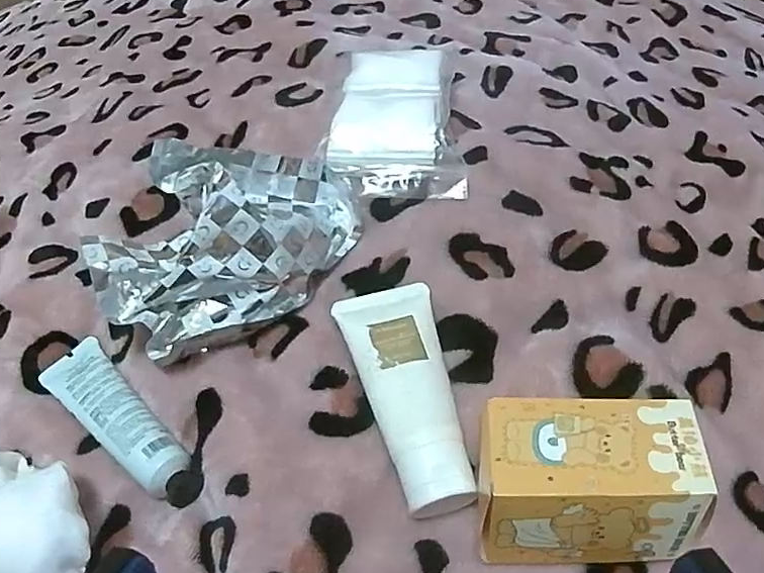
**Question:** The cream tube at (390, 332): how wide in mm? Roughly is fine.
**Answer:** It measures about 33 mm.

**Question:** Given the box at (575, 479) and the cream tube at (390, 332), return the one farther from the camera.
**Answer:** The cream tube is the more distant one.

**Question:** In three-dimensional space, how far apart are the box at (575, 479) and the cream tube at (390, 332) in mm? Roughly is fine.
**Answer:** I get 108 mm.

